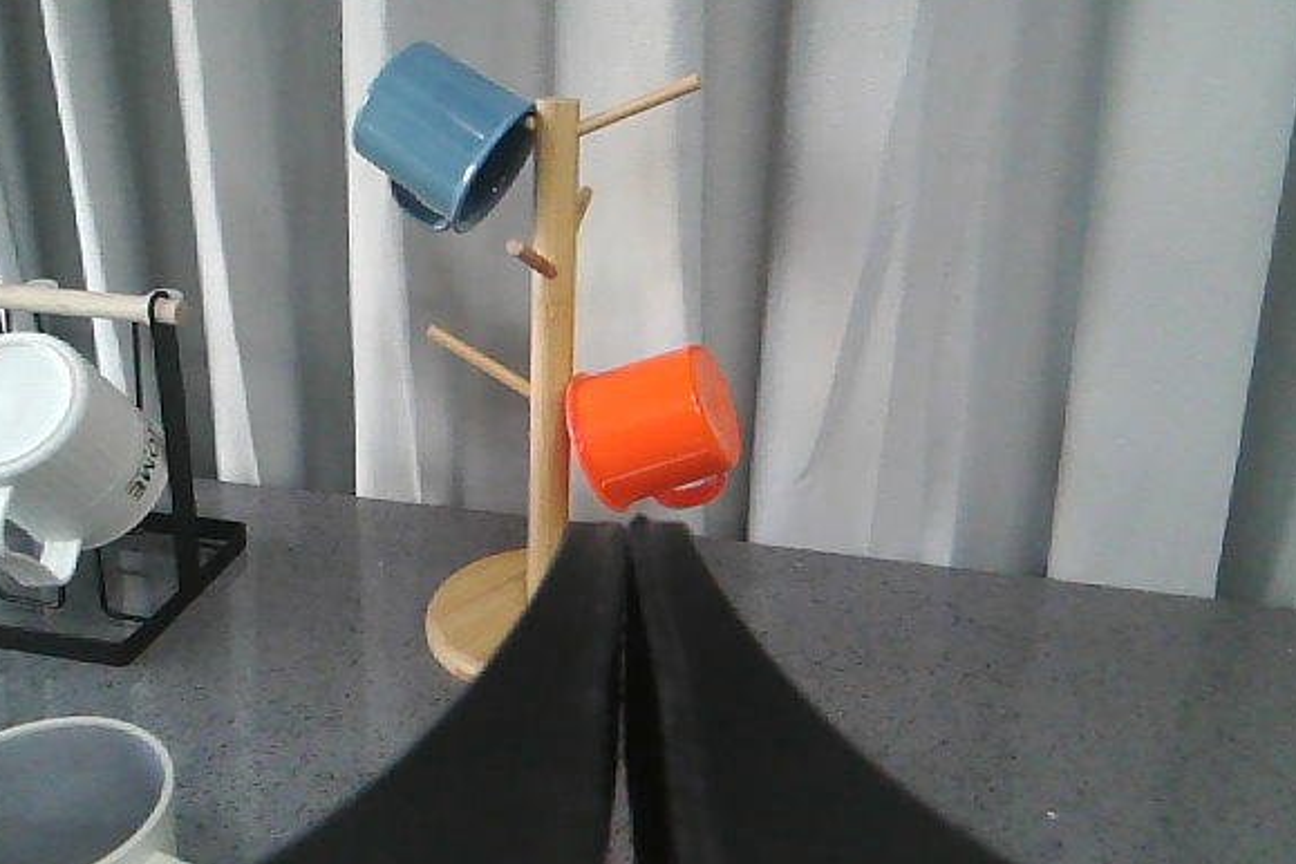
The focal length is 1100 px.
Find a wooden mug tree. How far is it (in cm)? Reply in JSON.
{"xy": [551, 363], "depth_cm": 56.5}
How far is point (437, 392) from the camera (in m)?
0.739
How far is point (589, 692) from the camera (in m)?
0.080
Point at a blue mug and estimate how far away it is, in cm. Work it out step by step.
Position in the image: (442, 133)
Opposite edges: (365, 96), (511, 184)
Size in the image = √((511 - 365)² + (184 - 96)²) = 170 px
True size ≈ 8.3 cm
Distance from the camera = focal length × true size / size in the image = 1100 × 8.3 / 170 = 53.7 cm
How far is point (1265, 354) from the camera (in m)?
0.628
